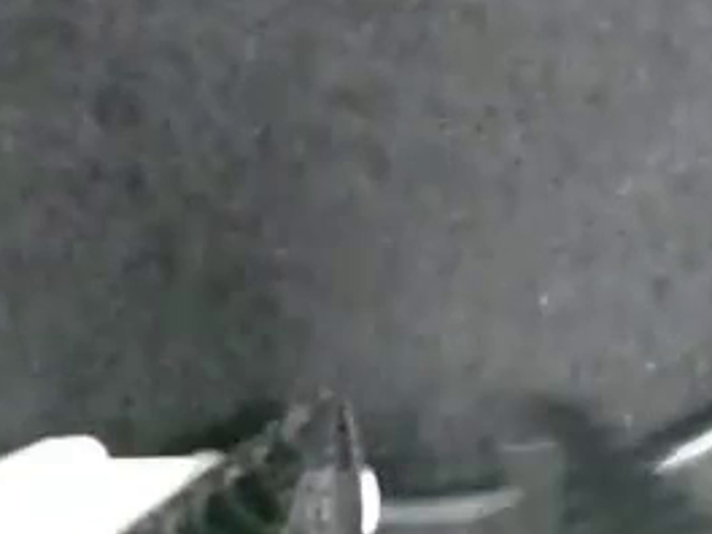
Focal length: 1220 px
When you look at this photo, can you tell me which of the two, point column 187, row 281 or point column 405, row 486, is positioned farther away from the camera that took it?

Point column 405, row 486.

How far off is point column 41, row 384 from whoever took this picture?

~10.9 centimeters.

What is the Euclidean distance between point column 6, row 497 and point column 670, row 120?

~7.7 centimeters.

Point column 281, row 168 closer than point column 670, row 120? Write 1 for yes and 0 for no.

1

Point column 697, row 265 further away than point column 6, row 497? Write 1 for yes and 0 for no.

1

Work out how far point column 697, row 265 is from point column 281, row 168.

~6.0 centimeters.

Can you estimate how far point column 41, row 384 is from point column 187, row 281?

~1.5 centimeters.

